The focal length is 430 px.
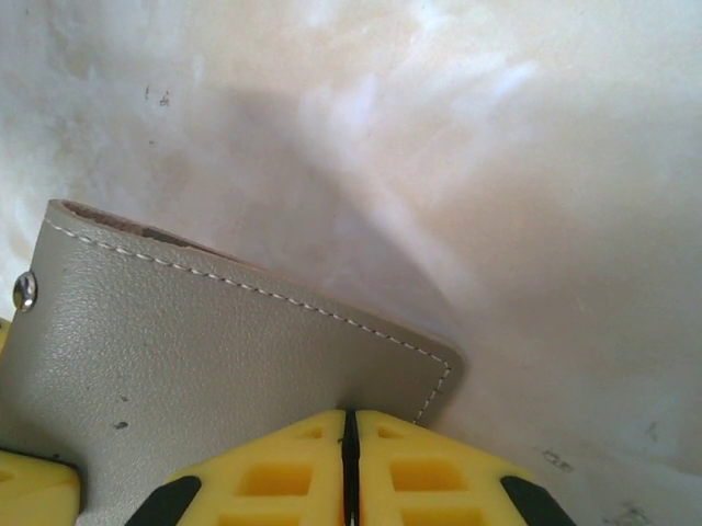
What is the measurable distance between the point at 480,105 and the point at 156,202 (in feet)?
0.346

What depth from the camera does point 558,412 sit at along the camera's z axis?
0.078 meters

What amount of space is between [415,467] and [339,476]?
1.4 cm

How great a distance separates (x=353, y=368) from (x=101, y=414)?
5.1 cm

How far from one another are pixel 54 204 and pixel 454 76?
0.252 feet

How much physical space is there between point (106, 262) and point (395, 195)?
0.056 metres

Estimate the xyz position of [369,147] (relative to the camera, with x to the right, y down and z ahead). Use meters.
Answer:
(0.004, -0.026, 0.093)

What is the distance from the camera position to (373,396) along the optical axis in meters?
0.088

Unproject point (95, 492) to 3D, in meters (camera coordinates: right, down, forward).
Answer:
(-0.054, 0.048, 0.091)

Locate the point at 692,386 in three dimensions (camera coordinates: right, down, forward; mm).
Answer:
(53, 18, 66)

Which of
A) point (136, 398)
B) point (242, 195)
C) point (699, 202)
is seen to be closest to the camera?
point (699, 202)

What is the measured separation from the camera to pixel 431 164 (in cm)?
8.6

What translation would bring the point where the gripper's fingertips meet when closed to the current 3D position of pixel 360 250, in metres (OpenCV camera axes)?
(0.001, -0.039, 0.004)

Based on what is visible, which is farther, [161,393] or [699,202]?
[161,393]

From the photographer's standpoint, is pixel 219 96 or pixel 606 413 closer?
pixel 606 413

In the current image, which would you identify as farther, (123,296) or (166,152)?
(166,152)

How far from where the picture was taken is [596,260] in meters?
0.072

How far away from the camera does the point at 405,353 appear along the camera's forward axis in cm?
8.4

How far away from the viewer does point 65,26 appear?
15.8cm

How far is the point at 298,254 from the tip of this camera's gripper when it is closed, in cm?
4.3

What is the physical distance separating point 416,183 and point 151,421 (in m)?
0.072

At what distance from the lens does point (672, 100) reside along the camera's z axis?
6.4 centimetres

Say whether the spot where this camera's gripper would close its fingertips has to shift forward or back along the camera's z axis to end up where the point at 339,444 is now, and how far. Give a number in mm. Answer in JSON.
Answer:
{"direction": "back", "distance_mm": 19}

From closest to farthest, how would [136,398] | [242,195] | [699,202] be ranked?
[699,202]
[136,398]
[242,195]

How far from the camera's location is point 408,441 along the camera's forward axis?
2.95 inches

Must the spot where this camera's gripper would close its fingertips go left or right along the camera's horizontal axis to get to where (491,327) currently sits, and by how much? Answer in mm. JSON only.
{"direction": "right", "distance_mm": 26}

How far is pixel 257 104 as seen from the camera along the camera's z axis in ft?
0.360
